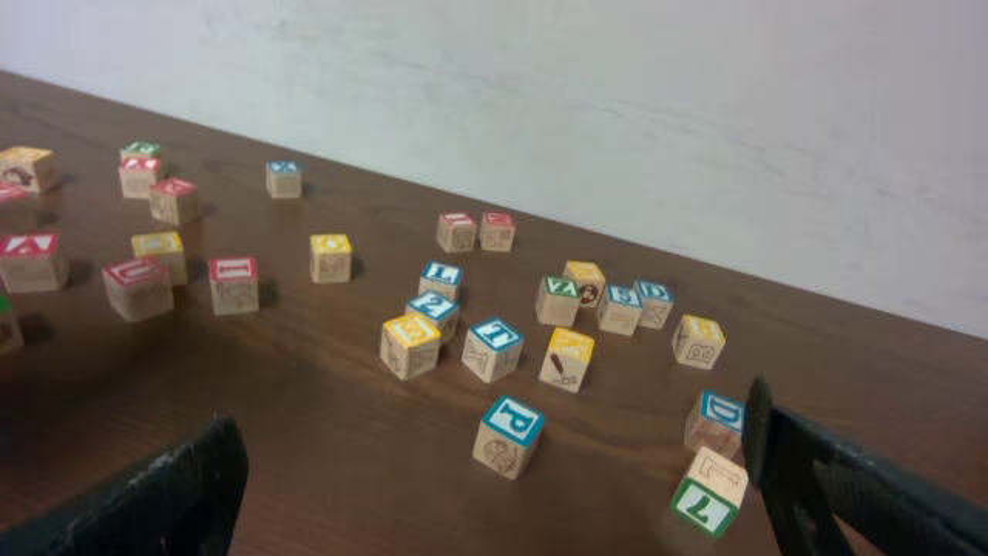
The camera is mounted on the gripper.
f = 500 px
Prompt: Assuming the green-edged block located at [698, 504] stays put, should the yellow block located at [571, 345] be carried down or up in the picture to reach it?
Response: Down

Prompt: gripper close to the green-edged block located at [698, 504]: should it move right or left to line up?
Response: Right

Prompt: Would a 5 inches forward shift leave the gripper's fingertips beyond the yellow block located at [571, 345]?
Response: No

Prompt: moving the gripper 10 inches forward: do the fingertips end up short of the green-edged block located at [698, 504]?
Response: No

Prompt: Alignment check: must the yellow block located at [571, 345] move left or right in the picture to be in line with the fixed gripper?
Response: Left

